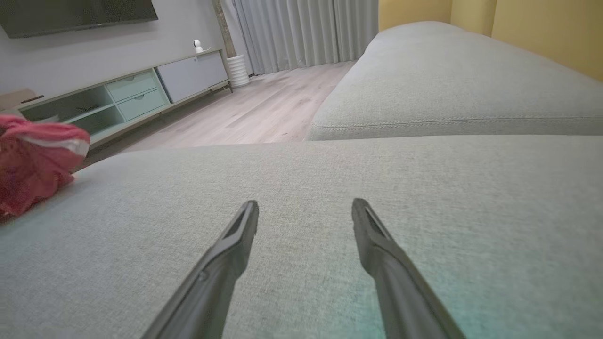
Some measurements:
**Where along the depth axis is the spot at pixel x=317, y=27, counting from the camera (meters)?**
3.10

**Can you tell how far the spot at pixel x=194, y=165 is from the camera (meters)?**
0.31

**Checking: how far is the low TV cabinet at pixel x=127, y=94 from my camera right now (meters)?**
1.77

**Quick check: how far is the spot at pixel x=47, y=45 from the low TV cabinet at pixel x=127, y=94 (meters)?**
0.56

**Estimate the distance that separates the spot at pixel x=69, y=95 and the spot at pixel x=403, y=14. (in meters)**
2.71

**Work out how far the spot at pixel x=47, y=45 is from the camera's viewpoint. (in meters)**
1.49

**What's the distance from my viewpoint to the spot at pixel x=292, y=267 (meters)?**
0.14

